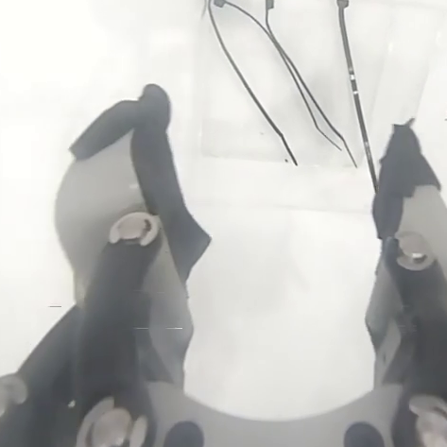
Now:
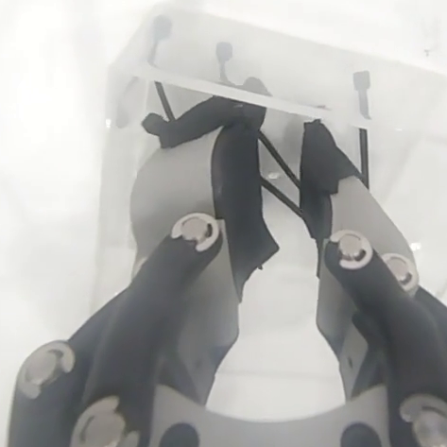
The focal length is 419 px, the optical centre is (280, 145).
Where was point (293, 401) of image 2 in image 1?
[326, 294]
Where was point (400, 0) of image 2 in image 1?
out of view
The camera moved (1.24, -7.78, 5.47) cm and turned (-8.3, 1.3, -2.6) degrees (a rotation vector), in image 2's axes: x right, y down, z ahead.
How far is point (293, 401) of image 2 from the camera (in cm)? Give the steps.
Match in image 1: (326, 294)
Lens distortion: small
Without the rotation = (326, 294) rotated by (8.3, -1.3, 2.6) degrees = (310, 230)
Disparity in y = 230 − 401 = -171 px
Pixels from centre = 230 − 145 = 85 px
Depth = (focal length × move down − pixels from centre × move ahead) ÷ disparity = (419 × (-7.78) − 85 × 5.47) ÷ (-171) = (-3259.82 − 464.95) ÷ (-171) = -3724.77 ÷ (-171) = 21.8 cm
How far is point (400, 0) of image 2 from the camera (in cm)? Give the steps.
Match in image 1: out of view, so can't triangulate
Estimated depth ≈ 11.5 cm
